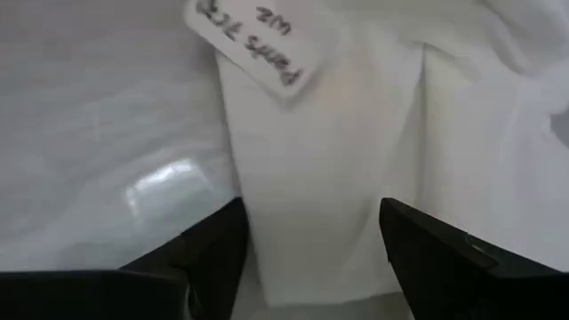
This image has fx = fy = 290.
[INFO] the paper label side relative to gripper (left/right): left
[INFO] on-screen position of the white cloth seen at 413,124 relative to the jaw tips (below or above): above
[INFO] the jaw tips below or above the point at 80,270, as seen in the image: above
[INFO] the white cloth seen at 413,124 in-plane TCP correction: right by 2 inches, up by 1 inch
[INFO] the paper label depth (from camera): 5 inches
